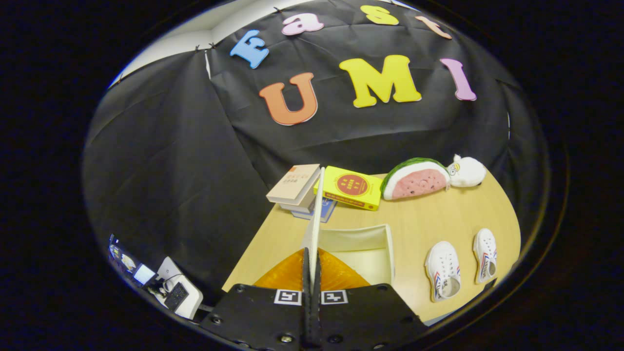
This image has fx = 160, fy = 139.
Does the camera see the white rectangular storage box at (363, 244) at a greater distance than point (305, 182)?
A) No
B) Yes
A) No
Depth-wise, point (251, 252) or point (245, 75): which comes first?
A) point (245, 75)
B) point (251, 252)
B) point (251, 252)
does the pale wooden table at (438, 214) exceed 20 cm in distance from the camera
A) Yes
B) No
A) Yes
